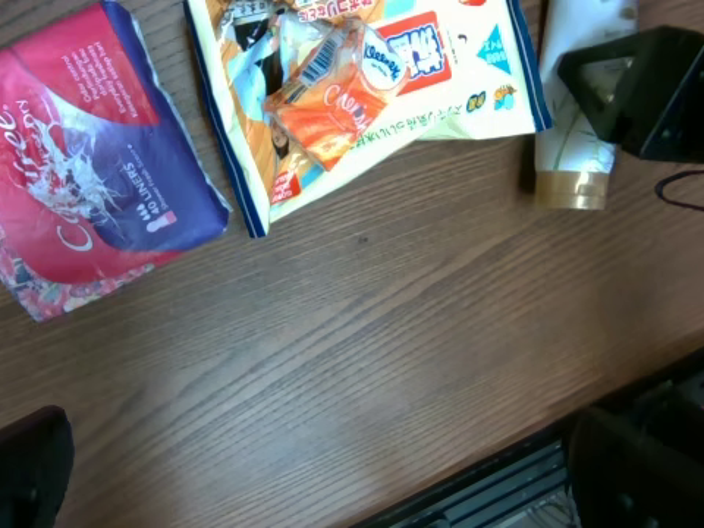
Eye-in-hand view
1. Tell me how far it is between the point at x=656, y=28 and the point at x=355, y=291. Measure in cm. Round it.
24 cm
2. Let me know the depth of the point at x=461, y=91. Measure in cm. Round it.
30 cm
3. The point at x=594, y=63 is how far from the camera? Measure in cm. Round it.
33 cm
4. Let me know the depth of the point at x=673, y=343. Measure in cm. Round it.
50 cm
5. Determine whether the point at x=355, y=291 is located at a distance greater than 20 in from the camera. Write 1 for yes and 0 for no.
0
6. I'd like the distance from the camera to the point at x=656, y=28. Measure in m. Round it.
0.28 m
